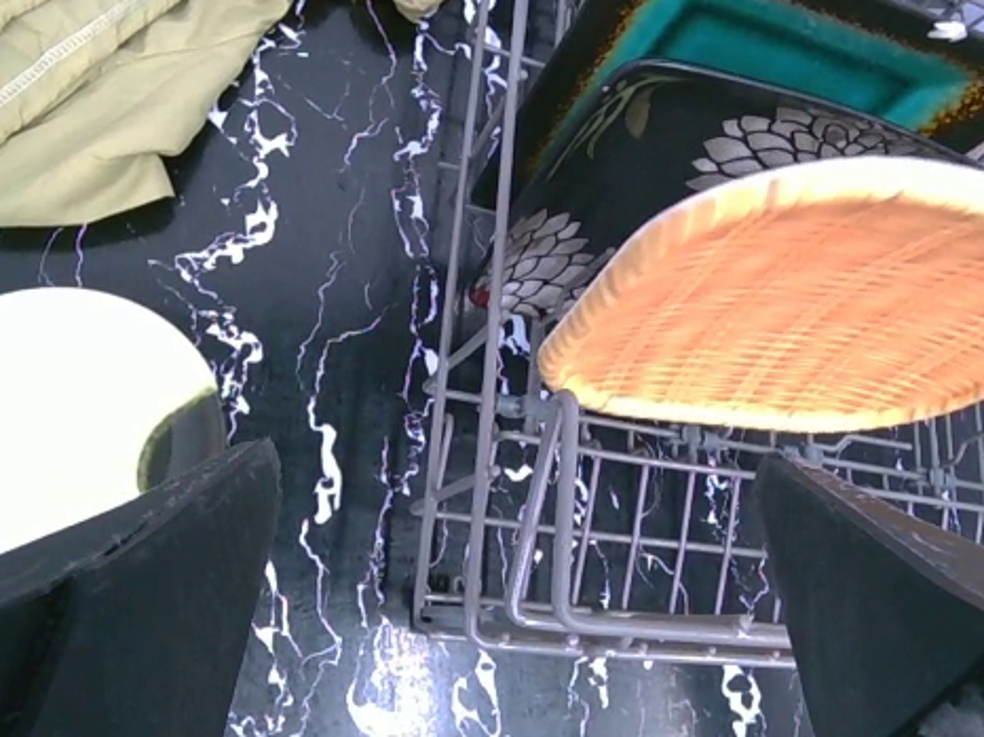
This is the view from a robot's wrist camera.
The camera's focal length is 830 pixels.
The gripper won't move. Which way, right or left in this image, does the dark floral plate at pixel x=668, y=129 have to travel to get in line with it?
A. right
B. left
B.
camera frame: the location of the dark floral plate at pixel x=668, y=129 relative to the rack at pixel x=588, y=541, as left/right, up/down, forward/back distances?
A. 24 mm to the left, 199 mm down and 138 mm back
B. 24 mm to the right, 199 mm down and 138 mm back
C. 24 mm to the left, 199 mm up and 138 mm back
D. 24 mm to the right, 199 mm up and 138 mm back
D.
